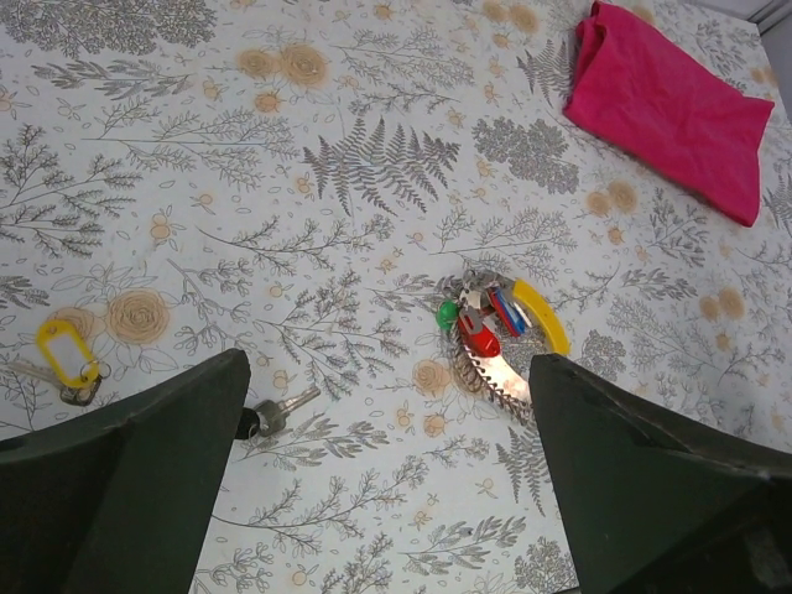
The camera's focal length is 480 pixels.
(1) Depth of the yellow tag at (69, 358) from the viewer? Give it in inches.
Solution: It's about 12.1 inches away.
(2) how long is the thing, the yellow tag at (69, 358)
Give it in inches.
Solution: I'd put the yellow tag at (69, 358) at 2.0 inches.
